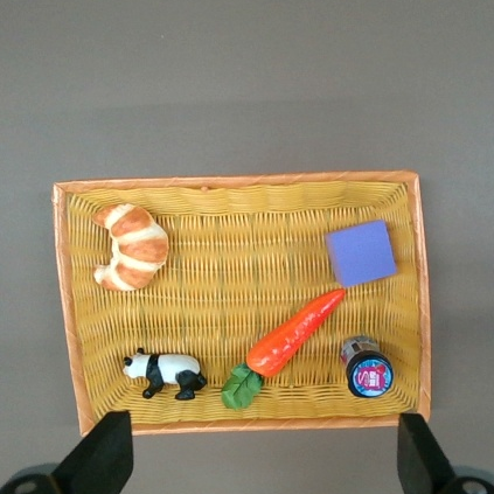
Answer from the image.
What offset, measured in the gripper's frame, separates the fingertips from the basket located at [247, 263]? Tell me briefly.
47 millimetres left, 35 millimetres up and 390 millimetres forward.

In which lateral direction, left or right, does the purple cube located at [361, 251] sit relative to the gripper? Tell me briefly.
Right, no doubt.

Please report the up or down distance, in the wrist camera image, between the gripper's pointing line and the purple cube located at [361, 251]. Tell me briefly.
Moving 52 millimetres up aligns it.

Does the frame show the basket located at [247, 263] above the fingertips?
Yes.

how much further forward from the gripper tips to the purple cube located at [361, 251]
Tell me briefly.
About 330 millimetres along the axis.

